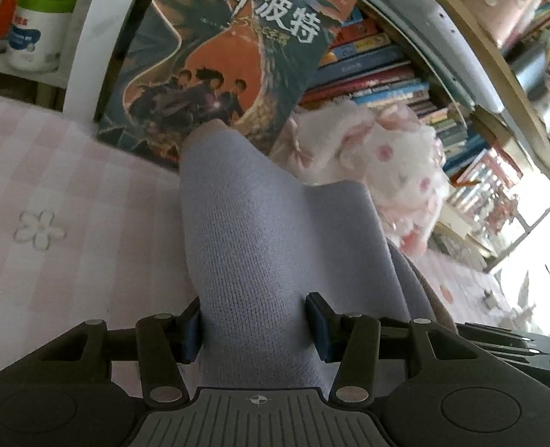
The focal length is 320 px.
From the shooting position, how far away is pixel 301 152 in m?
0.34

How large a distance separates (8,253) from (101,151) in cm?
14.0

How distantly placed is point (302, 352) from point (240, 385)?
2.8 centimetres

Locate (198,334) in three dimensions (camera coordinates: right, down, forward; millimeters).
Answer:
(-29, 42, 113)

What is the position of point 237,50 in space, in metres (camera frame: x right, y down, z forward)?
(-0.031, -0.149, 0.243)

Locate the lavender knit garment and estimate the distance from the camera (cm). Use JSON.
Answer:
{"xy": [259, 236], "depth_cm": 14.0}

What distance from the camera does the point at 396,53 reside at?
0.37 metres

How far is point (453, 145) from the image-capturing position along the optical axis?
498mm

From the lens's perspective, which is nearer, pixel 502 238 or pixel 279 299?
pixel 279 299

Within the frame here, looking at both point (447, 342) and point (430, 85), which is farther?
point (430, 85)

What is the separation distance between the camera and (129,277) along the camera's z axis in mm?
195

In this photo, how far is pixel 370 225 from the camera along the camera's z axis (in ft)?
0.66

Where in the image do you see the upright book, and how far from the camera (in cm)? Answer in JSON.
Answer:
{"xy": [226, 58], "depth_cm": 24.6}

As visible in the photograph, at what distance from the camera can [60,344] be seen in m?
0.07

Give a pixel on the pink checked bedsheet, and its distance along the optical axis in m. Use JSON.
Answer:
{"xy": [26, 194], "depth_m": 0.182}

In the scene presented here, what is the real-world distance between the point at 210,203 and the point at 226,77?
160 millimetres

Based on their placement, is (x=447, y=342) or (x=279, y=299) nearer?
(x=447, y=342)

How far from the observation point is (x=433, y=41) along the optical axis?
29.7 cm

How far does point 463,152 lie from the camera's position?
0.51 meters
